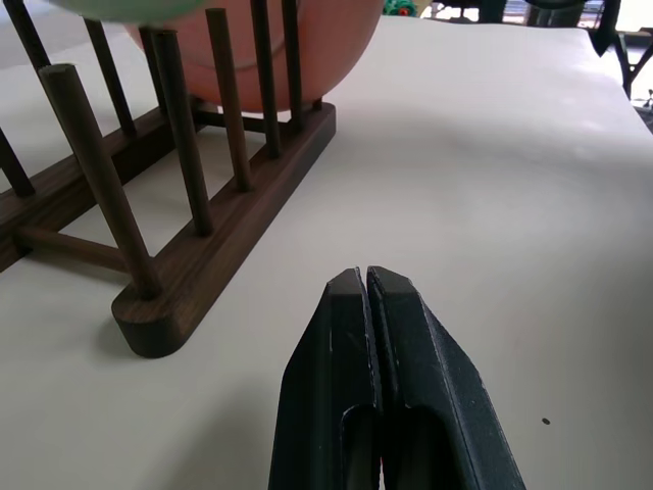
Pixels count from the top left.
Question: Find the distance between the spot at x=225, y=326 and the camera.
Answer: Approximately 13.7 centimetres.

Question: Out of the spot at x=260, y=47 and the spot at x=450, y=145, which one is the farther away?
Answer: That's the spot at x=450, y=145.

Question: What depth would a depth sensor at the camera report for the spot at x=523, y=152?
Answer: The depth is 23.9 centimetres.

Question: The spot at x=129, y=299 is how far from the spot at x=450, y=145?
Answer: Around 19.8 centimetres.

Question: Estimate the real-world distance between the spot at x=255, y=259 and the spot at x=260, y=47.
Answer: Best guess: 8.7 centimetres.

